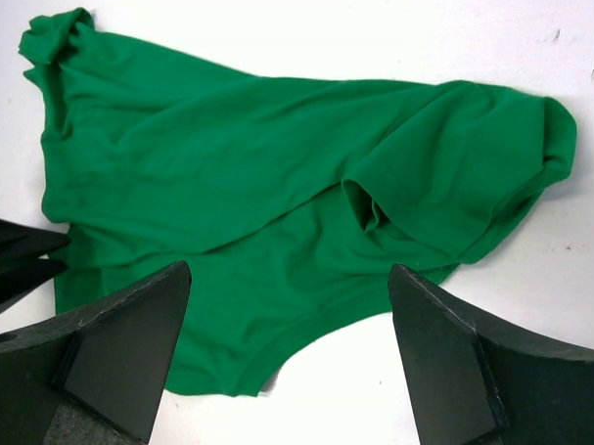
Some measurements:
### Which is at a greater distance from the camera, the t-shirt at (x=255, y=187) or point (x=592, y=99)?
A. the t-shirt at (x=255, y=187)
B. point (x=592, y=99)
A

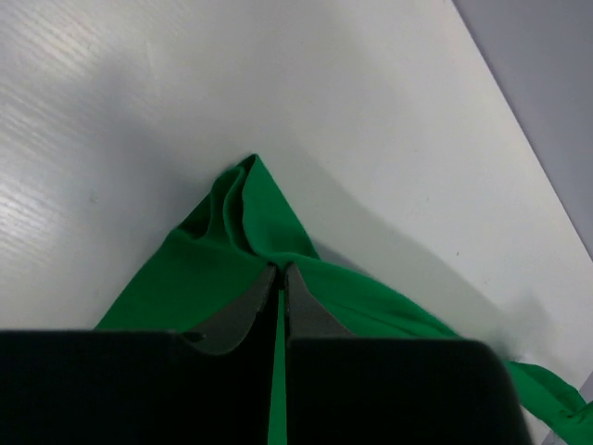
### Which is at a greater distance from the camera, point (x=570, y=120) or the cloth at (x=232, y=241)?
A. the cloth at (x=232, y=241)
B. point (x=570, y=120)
B

